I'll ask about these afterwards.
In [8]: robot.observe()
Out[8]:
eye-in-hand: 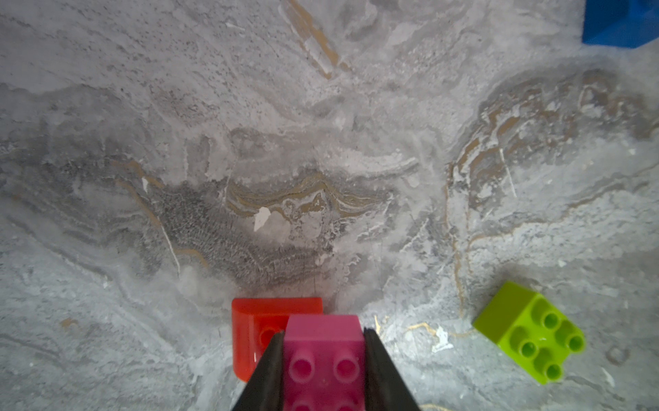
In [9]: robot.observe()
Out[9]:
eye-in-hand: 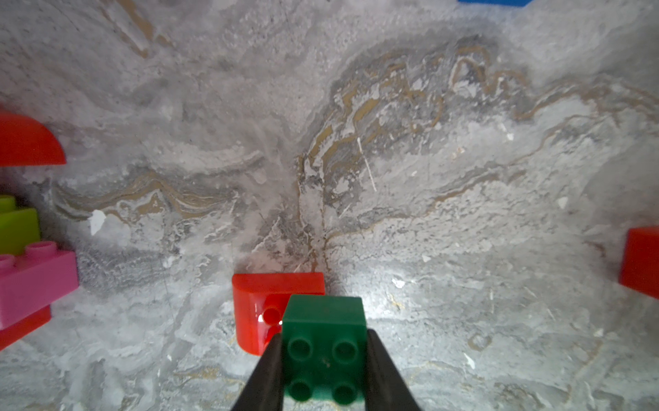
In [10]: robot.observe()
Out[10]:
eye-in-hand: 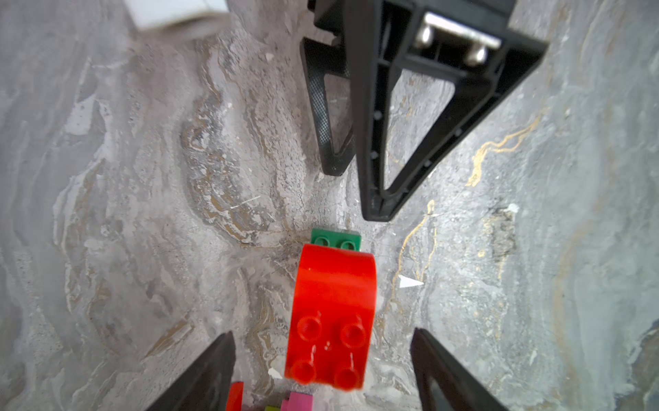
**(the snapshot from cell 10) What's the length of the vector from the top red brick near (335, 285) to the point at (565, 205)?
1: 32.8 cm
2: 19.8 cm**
2

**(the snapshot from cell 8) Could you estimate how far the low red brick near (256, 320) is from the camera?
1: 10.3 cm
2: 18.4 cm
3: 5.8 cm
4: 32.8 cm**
1

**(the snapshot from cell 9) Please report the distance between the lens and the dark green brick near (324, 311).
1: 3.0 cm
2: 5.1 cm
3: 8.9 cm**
3

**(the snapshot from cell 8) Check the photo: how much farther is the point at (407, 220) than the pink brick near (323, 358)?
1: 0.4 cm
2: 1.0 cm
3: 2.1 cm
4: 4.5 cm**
4

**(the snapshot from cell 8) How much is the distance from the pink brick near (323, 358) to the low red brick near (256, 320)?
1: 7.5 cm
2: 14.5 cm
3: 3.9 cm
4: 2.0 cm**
3

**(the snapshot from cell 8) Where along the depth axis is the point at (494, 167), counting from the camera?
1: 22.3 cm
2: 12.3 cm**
2

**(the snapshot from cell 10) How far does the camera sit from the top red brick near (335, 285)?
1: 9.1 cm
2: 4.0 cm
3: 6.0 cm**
1

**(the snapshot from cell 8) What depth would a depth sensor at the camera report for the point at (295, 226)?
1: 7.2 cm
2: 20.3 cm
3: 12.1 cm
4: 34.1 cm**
3

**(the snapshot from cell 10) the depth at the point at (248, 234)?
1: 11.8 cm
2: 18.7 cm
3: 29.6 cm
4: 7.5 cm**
2

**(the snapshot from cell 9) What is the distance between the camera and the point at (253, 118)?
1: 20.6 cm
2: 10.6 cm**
2

